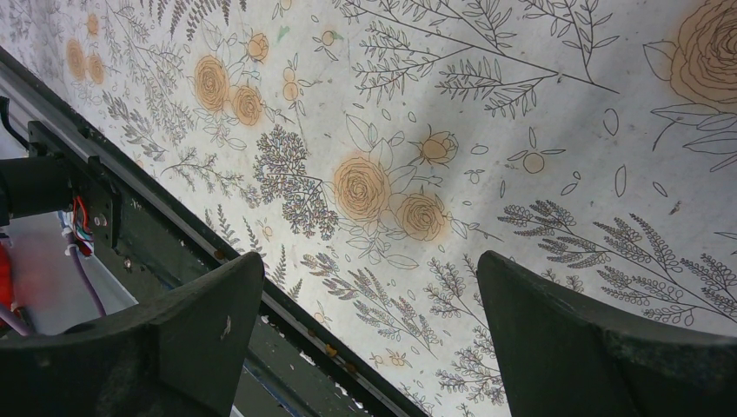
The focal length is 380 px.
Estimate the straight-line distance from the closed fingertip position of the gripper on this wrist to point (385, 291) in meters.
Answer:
0.089

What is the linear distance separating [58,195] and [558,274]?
1.624ft

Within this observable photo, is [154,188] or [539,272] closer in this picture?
[539,272]

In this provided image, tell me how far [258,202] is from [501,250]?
175 mm

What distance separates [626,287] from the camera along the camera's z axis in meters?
0.162

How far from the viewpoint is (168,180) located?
0.334 meters

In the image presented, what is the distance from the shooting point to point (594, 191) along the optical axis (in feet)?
0.524

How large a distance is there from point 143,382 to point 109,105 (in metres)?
0.382

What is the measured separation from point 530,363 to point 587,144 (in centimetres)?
10.2

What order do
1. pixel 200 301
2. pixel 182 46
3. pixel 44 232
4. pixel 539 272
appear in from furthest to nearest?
1. pixel 44 232
2. pixel 182 46
3. pixel 539 272
4. pixel 200 301

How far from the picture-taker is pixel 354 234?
0.772ft

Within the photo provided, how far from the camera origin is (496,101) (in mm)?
173

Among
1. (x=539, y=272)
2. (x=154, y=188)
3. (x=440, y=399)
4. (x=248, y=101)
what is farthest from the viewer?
(x=154, y=188)

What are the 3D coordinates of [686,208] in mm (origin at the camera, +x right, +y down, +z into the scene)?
(122, -2, 145)

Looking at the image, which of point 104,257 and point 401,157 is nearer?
point 401,157

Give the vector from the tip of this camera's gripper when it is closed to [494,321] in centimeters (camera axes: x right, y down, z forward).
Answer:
(4.3, 1.9, -2.0)

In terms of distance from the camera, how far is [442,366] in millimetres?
222

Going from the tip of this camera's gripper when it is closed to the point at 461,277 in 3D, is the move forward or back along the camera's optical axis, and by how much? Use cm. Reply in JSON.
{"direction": "forward", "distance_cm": 5.3}

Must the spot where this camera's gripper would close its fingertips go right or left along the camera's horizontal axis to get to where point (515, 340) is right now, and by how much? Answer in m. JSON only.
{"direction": "right", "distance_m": 0.043}

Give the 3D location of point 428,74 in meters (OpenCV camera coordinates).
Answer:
(0.028, -0.069, 0.187)

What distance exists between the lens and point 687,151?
14.1 cm

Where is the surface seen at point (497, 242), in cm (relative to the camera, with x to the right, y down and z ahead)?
(6.3, 1.5, 18.8)

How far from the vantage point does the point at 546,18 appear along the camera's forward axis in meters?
0.155

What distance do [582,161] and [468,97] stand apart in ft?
0.191

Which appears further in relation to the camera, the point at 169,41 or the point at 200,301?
the point at 169,41

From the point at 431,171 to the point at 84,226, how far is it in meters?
0.439

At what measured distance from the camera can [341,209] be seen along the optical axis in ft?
0.774
